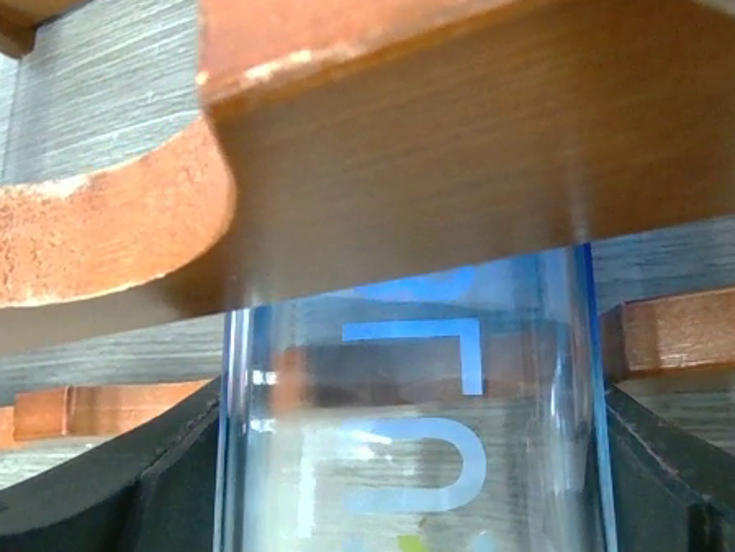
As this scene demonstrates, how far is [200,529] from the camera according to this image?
4.18 inches

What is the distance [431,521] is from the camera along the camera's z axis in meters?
0.10

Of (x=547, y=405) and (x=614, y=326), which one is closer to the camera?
(x=547, y=405)

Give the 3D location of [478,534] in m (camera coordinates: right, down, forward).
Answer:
(0.015, 0.035, 0.094)

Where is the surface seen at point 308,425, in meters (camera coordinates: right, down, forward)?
(-0.008, 0.021, 0.102)

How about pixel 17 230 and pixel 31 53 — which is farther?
pixel 31 53

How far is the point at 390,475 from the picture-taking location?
9.7cm

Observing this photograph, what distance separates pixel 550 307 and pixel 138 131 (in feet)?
0.80

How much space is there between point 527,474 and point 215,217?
0.06 m

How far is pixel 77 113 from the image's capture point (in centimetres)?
33.2

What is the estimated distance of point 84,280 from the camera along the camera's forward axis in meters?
0.08

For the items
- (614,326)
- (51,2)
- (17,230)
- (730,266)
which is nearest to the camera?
(17,230)

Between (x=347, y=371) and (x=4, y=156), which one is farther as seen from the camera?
(x=4, y=156)

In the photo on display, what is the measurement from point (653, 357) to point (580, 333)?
0.114ft

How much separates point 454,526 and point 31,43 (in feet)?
1.17

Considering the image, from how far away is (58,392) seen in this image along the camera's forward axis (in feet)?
0.72

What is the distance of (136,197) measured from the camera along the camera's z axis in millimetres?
79

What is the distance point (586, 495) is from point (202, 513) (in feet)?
0.19

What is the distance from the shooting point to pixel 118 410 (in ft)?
0.72

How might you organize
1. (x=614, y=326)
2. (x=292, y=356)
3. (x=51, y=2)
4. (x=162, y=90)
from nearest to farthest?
(x=292, y=356) < (x=614, y=326) < (x=162, y=90) < (x=51, y=2)

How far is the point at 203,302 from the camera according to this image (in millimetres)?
84

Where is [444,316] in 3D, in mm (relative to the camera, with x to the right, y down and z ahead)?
(11, 6, 103)

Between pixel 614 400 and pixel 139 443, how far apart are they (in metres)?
0.07
